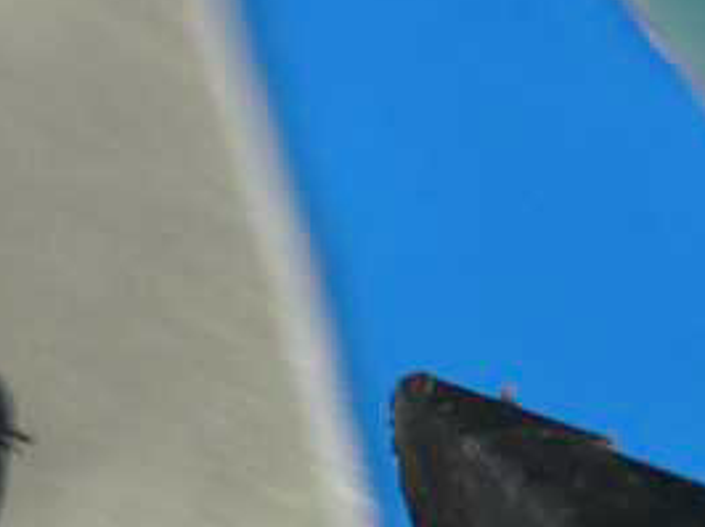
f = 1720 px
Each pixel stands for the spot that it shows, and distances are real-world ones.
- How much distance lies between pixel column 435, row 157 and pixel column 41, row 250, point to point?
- Roughly 8.1 cm in a straight line.
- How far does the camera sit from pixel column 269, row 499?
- That's 31.5 cm.
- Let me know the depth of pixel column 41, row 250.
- Estimated at 32.1 cm.
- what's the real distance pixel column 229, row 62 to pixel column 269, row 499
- Straight line: 8.7 cm.
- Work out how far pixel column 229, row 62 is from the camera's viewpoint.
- Somewhere near 34.1 cm.
